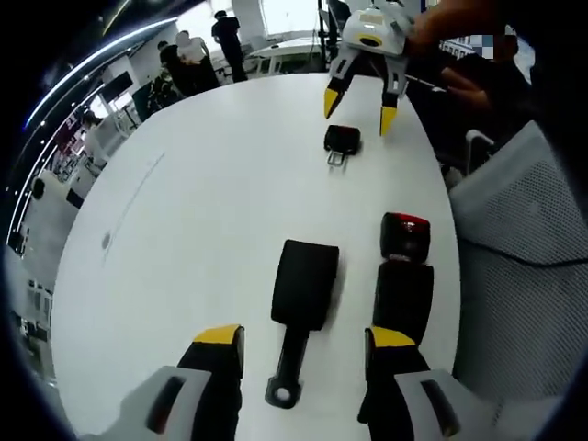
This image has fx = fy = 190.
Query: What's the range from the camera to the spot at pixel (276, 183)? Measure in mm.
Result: 245
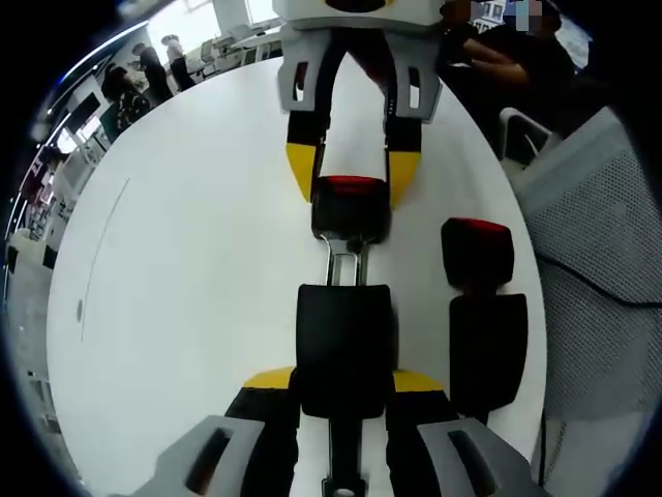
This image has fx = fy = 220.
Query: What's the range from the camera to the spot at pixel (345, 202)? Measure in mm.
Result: 140
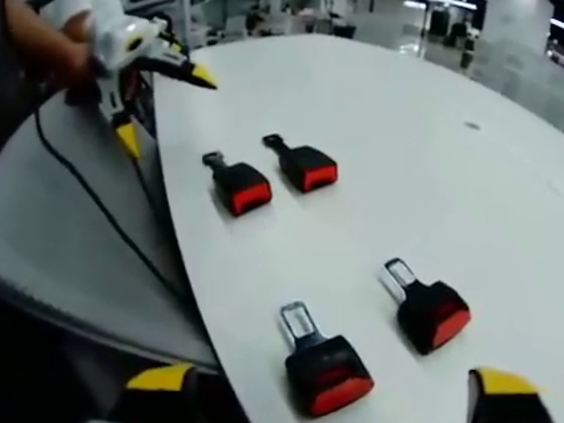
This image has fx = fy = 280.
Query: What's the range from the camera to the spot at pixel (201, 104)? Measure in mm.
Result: 599
